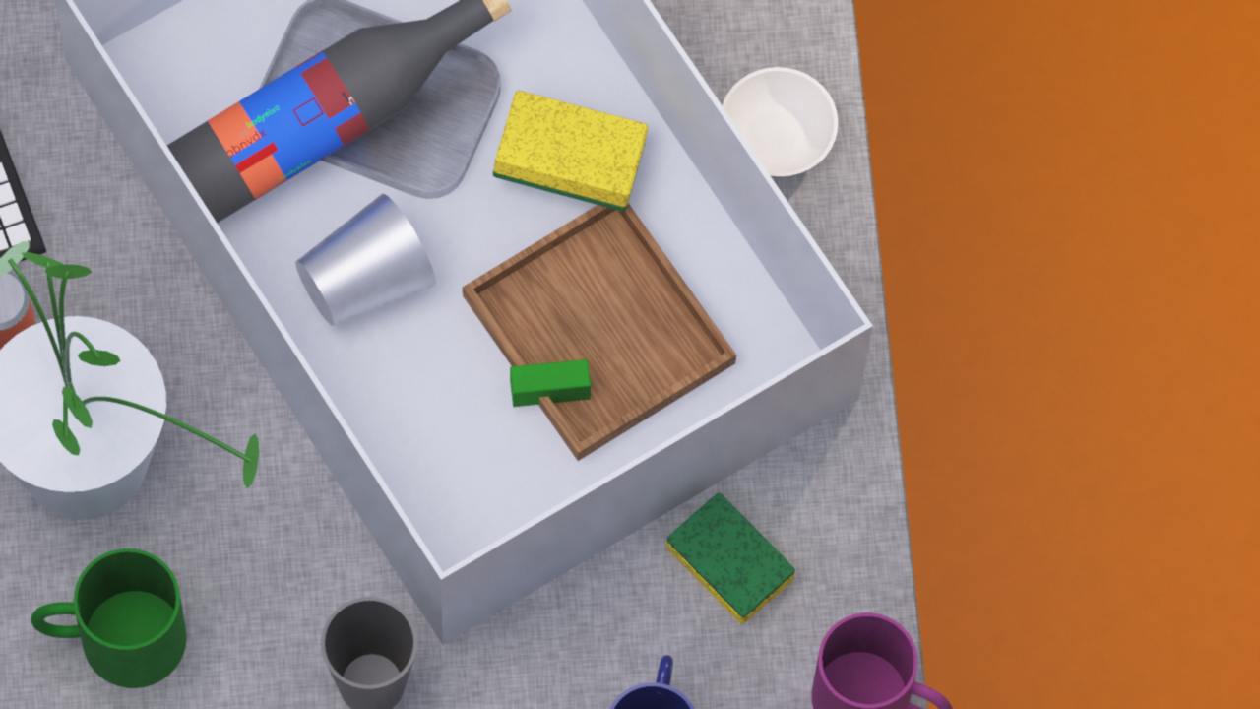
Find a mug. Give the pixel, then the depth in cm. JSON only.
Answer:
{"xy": [124, 617], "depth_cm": 444.8}

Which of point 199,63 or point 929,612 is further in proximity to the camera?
point 929,612

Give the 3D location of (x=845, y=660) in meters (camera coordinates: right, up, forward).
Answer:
(0.173, -0.246, 4.451)

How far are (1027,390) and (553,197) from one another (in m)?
0.868

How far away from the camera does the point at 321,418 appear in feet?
14.450

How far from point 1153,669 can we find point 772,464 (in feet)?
2.714

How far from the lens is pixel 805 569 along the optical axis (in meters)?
4.481

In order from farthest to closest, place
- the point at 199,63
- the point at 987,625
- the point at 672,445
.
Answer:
the point at 987,625 → the point at 199,63 → the point at 672,445

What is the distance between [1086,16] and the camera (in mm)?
5452

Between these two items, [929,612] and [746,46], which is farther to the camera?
[929,612]

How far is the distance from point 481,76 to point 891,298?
83.5 cm

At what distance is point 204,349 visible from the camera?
14.878 ft

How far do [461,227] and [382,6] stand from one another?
0.211 m

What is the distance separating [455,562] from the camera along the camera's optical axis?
4.473 metres

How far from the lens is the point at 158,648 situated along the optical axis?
4.360 meters

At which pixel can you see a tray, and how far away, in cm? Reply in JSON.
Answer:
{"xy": [603, 321], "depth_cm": 454.5}

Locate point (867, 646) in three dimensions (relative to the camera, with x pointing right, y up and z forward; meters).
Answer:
(0.191, -0.234, 4.438)

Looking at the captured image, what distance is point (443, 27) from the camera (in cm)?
453.8

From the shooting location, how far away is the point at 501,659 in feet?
14.594
